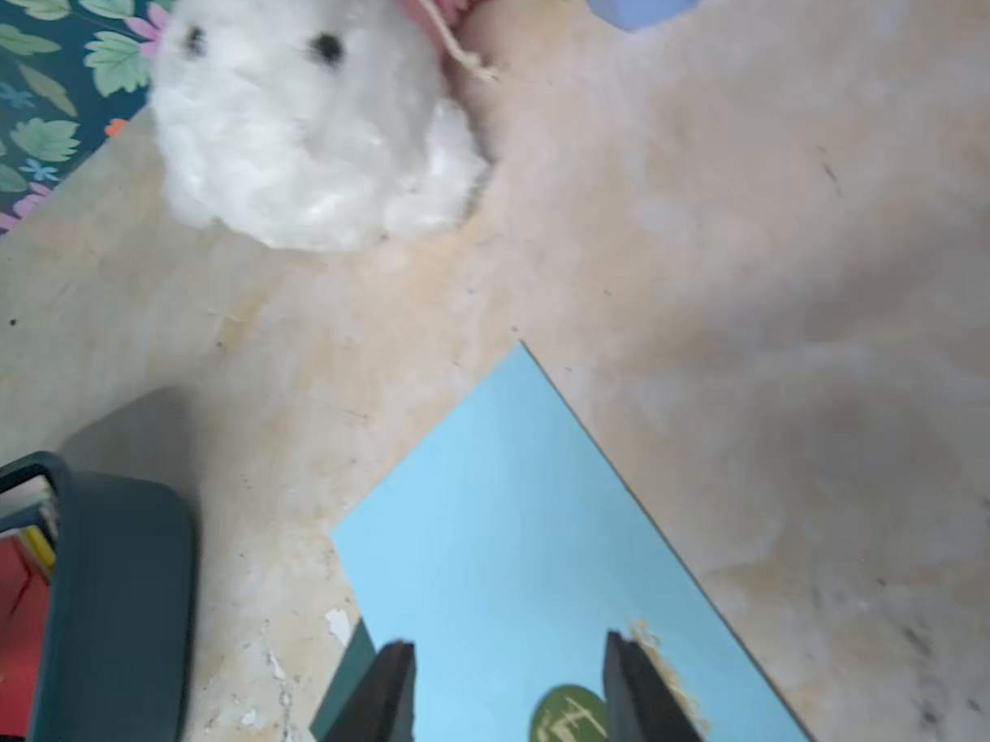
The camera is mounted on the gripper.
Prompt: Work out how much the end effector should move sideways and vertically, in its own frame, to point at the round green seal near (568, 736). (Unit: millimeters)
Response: right by 23; down by 80

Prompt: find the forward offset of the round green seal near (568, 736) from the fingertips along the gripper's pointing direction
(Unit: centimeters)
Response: 3.8

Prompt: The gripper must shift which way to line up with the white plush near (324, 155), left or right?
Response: left

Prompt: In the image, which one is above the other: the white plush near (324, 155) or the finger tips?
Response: the white plush near (324, 155)

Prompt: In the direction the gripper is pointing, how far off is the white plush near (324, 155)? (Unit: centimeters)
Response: 15.3

